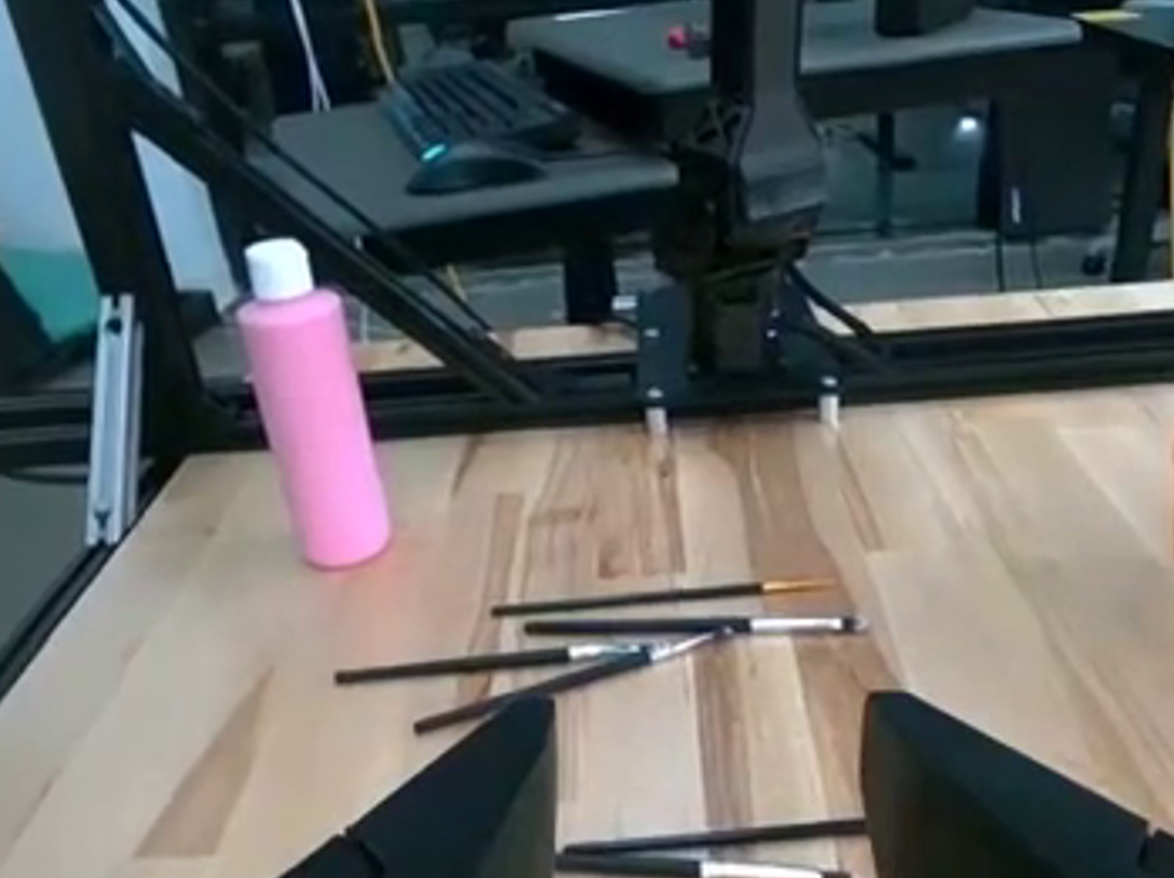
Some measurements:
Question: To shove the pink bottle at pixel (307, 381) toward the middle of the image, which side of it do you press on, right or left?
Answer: Left

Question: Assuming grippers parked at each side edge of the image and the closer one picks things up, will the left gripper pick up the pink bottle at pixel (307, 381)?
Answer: Yes

